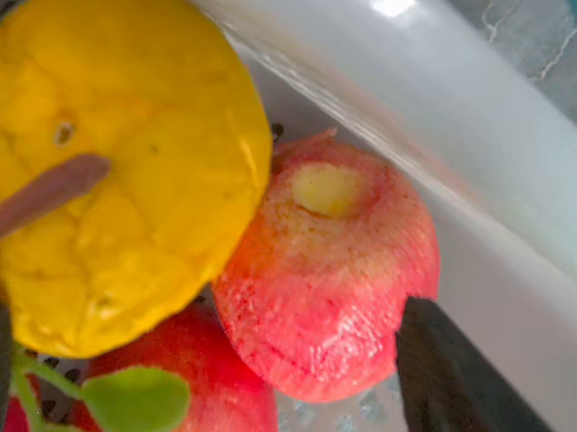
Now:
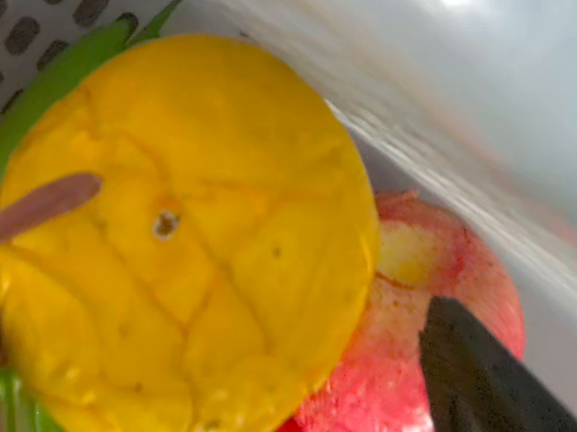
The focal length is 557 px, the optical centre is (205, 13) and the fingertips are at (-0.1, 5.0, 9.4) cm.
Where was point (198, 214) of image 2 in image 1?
[89, 122]
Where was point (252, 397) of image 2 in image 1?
[138, 278]
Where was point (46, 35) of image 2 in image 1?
out of view
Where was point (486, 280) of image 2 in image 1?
[400, 210]
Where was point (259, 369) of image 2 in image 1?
[142, 254]
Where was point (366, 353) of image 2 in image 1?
[282, 272]
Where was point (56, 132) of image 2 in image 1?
out of view
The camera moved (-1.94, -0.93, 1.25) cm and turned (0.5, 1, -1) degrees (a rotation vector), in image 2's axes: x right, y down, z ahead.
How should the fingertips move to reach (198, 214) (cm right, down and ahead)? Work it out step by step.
Match in image 1: (89, 122)
Lens distortion: small
Without the rotation = (89, 122) rotated by (-0.5, -1, 1) degrees = (77, 125)
Shift in x = 77 − 198 = -121 px
Pixels from centre = 77 − 205 = -128 px
Depth = (focal length × move right − pixels from centre × move ahead) / shift = (557 × (-1.94) − (-128) × 1.25) / (-121) = (-1080.58 − (-160)) / (-121) = -920.58 / (-121) = 7.6 cm
Right of the camera = (x − centre x) × depth / focal length = (198 − 205) × 7.6 / 557 = -0.1 cm
Down from the camera = (y − centre y) × depth / focal length = (214 − 13) × 7.6 / 557 = 2.7 cm
From the fingertips = (right, down, depth) − fingertips = (-0.1, 2.7, 7.6) − (-0.1, 5.0, 9.4) = (0.0, -2.3, -1.8) cm
Between the fingers? no
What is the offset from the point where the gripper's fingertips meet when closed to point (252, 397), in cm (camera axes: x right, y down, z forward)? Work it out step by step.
Match in image 1: (138, 278)
Lens distortion: small
Without the rotation = (138, 278) rotated by (-0.5, -1, 1) degrees = (123, 283)
Shift in x = 123 − 252 = -129 px
Pixels from centre = 123 − 205 = -82 px
Depth = (focal length × move right − pixels from centre × move ahead) / shift = (557 × (-1.94) − (-82) × 1.25) / (-129) = (-1080.58 − (-102.5)) / (-129) = -978.08 / (-129) = 7.6 cm
Right of the camera ≈ 0.6 cm
Down from the camera ≈ 4.9 cm
From the fingertips = (right, down, depth) − fingertips = (0.6, 4.9, 7.6) − (-0.1, 5.0, 9.4) = (0.7, -0.1, -1.8) cm
Between the fingers? yes
